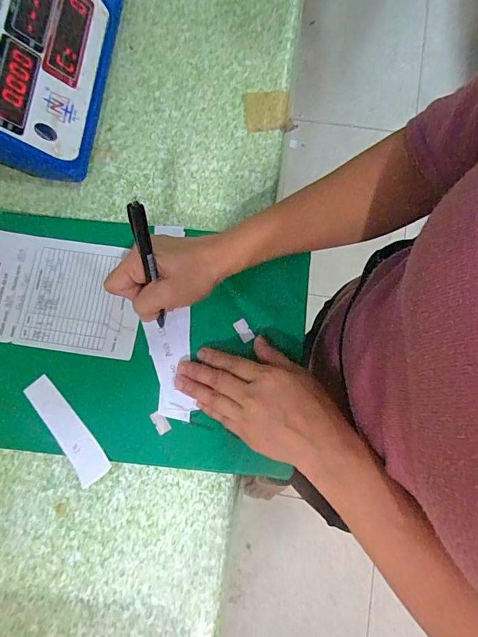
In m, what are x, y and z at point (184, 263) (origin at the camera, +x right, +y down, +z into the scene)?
(-0.045, -0.045, 0.318)

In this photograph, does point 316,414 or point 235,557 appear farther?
point 235,557

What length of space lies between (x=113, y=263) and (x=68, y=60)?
0.199m

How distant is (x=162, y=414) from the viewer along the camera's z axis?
1.158 ft

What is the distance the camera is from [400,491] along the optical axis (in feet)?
0.885

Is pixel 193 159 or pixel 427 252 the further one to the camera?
pixel 193 159

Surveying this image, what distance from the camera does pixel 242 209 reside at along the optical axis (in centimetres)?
39.4

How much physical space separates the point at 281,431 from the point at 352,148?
1278 mm

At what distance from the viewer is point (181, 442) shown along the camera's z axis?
35.0 centimetres

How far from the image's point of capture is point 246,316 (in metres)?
0.371

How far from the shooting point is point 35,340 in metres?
0.369

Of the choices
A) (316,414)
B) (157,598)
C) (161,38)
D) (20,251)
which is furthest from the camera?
(161,38)

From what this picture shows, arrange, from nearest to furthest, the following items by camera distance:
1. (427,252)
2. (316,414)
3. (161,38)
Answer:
(427,252), (316,414), (161,38)

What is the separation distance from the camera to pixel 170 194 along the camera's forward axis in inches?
15.73

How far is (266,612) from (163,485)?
3.144 ft

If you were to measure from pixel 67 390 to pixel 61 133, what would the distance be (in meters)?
0.243

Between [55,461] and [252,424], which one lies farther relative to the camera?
[55,461]

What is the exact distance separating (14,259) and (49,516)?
244 mm

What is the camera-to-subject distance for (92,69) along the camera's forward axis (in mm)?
391

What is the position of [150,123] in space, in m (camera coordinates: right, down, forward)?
(-0.095, -0.209, 0.414)

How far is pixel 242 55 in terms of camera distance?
425 millimetres

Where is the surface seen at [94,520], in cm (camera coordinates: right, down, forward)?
(-12.9, 18.0, 34.4)

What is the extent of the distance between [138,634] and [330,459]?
0.226 meters
